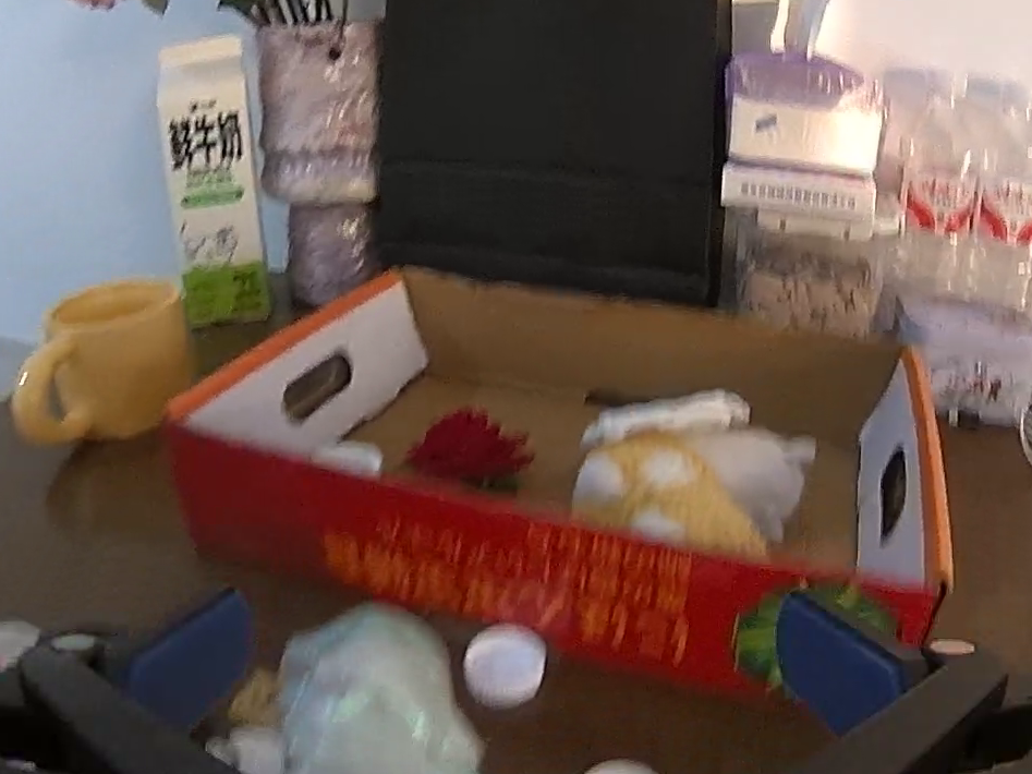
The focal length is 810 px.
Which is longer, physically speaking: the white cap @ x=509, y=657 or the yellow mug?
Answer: the yellow mug
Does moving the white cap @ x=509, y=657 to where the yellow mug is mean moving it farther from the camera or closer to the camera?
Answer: farther
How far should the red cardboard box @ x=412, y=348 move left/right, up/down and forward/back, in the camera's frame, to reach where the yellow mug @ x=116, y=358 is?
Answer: left by 174 mm; down by 9 mm; back by 86 mm
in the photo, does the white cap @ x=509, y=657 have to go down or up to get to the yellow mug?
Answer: up
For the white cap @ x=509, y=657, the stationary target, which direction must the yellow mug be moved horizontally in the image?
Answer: right
